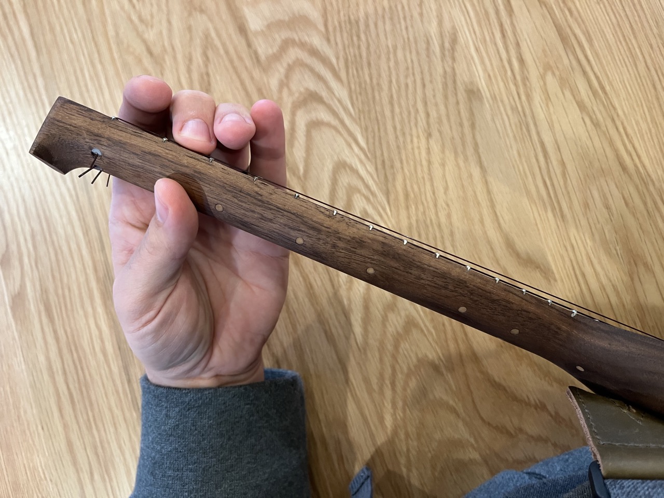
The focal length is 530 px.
1. distance from camera to the string at (x=402, y=236), in cm?
24.8
